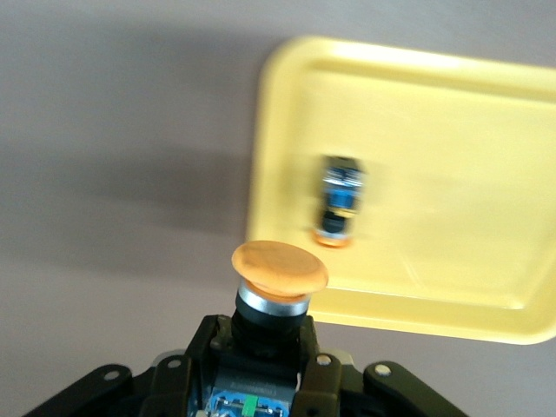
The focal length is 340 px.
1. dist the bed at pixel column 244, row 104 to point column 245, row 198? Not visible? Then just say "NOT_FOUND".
NOT_FOUND
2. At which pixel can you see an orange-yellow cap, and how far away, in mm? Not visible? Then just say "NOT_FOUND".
column 279, row 272, 127 millimeters
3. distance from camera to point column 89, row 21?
about 252 millimeters
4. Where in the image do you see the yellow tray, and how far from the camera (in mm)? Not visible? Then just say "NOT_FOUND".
column 452, row 130, 278 millimeters
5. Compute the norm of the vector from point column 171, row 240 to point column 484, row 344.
about 378 millimeters
